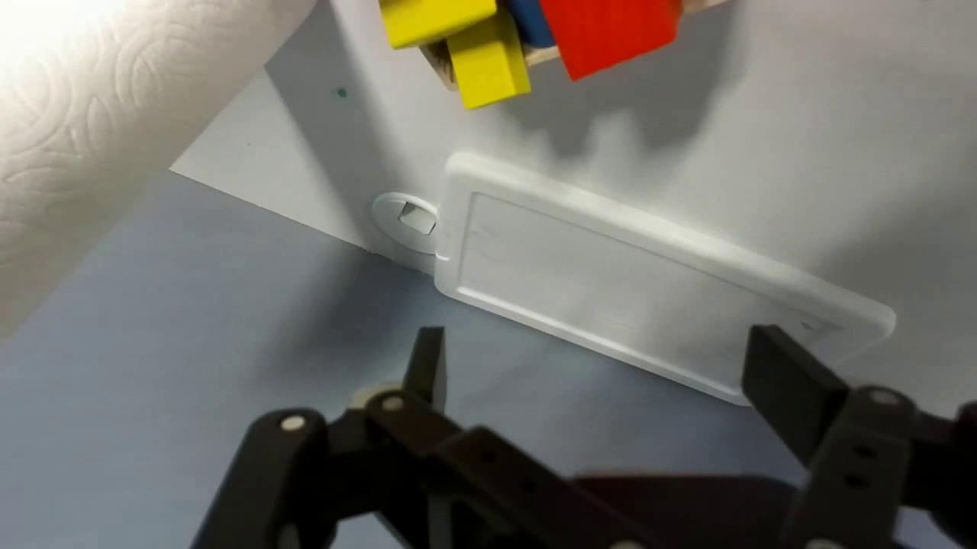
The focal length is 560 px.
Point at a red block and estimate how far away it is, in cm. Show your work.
Position in the image: (608, 31)
Edges: (556, 40), (673, 40)
Size in pixels = 673 − 556 = 117 px
Real size ≈ 4.0 cm
Distance from the camera = focal length × real size ÷ size in pixels = 560 × 4.0 ÷ 117 = 19.1 cm
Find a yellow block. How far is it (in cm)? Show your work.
Position in the image: (483, 46)
Edges: (454, 69), (521, 50)
Size in pixels = √((521 − 454)² + (69 − 50)²) = 70 px
Real size ≈ 3.0 cm
Distance from the camera = focal length × real size ÷ size in pixels = 560 × 3.0 ÷ 70 = 24.0 cm
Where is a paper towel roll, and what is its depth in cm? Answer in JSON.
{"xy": [124, 69], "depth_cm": 22.9}
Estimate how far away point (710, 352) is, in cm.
48.5
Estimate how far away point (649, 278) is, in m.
0.430
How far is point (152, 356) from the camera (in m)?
0.492
